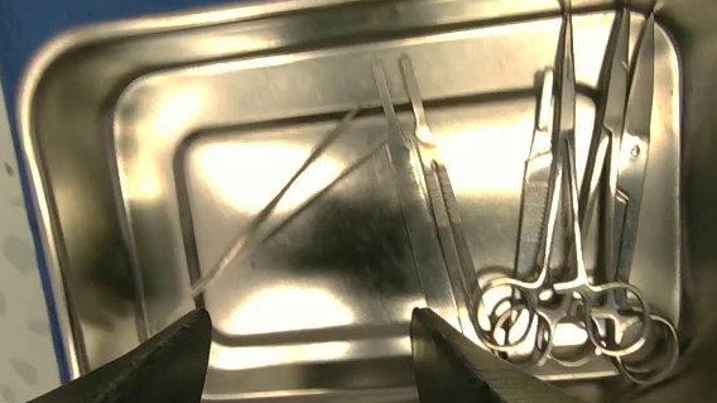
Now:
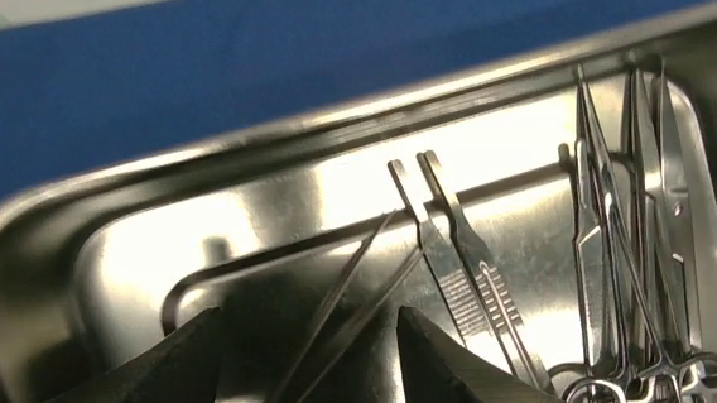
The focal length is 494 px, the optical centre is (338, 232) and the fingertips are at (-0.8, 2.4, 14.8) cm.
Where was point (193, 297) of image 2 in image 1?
[199, 149]
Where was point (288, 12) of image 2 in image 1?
out of view
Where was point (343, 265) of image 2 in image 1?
[318, 145]
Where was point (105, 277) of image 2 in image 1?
[136, 120]
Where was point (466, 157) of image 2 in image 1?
[441, 67]
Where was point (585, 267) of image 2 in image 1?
[530, 187]
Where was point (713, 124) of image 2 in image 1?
[689, 73]
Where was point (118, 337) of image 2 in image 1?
[140, 170]
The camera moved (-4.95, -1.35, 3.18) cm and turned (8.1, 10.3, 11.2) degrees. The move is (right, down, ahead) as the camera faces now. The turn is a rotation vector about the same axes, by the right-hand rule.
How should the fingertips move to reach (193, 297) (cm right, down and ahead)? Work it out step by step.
In image 1: (199, 149)
Lens distortion: small
Without the rotation = (199, 149) rotated by (-8.1, -10.3, -11.2) degrees = (92, 255)
Disparity in x = 92 - 193 = -101 px
Pixels from centre = 92 - 338 = -246 px
Depth = (focal length * move right - pixels from centre * move ahead) / disparity = (494 * (-4.95) - (-246) * 3.18) / (-101) = (-2445.3 - (-782.28)) / (-101) = -1663.02 / (-101) = 16.5 cm
Right of the camera = (x - centre x) * depth / focal length = (193 - 338) * 16.5 / 494 = -4.8 cm
Down from the camera = (y - centre y) * depth / focal length = (297 - 232) * 16.5 / 494 = 2.2 cm
Offset = (right, down, depth) - fingertips = (-4.8, 2.2, 16.5) - (-0.8, 2.4, 14.8) = (-4.0, -0.2, 1.7) cm
Between the fingers? maybe
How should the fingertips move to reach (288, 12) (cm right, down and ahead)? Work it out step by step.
In image 1: out of view, so can't triangulate
Depth by eye: about 15.7 cm
Right of the camera = (x - centre x) * depth / focal length = (288 - 338) * 15.7 / 494 = -1.6 cm
Down from the camera = (y - centre y) * depth / focal length = (12 - 232) * 15.7 / 494 = -7.0 cm
Offset = (right, down, depth) - fingertips = (-1.6, -7.0, 15.7) - (-0.8, 2.4, 14.8) = (-0.8, -9.4, 0.9) cm
Between the fingers? no
